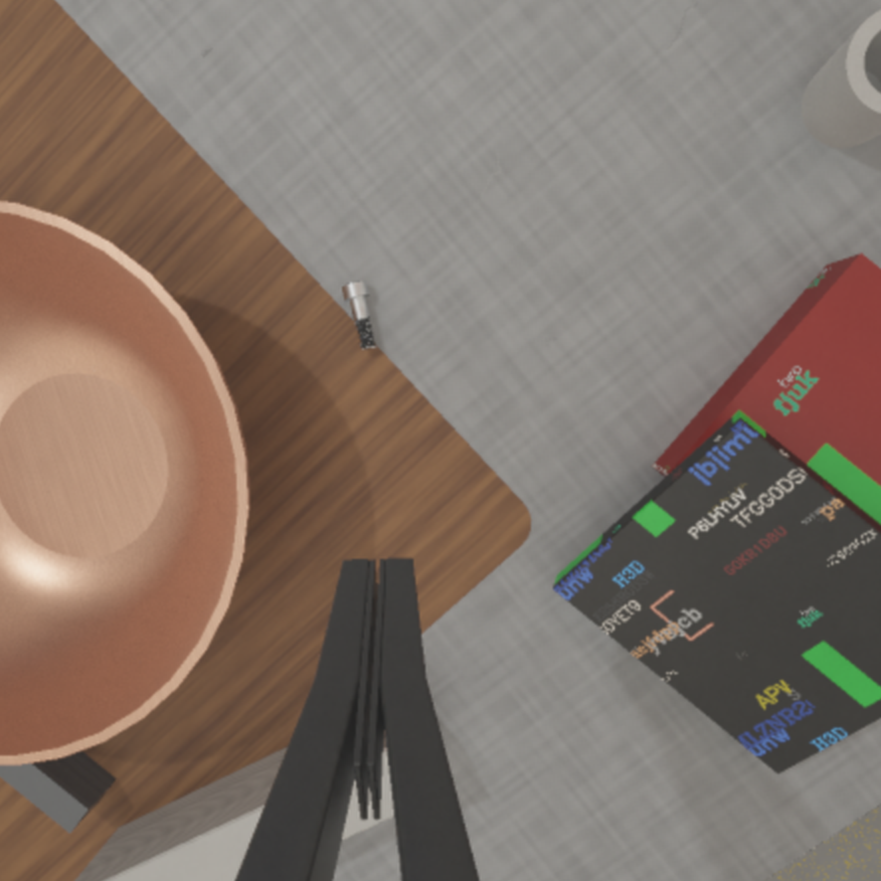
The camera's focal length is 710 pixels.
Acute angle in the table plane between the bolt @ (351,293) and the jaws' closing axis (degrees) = 79
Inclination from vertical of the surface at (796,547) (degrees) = 66
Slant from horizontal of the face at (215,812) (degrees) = 90
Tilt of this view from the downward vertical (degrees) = 7
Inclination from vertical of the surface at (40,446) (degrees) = 90
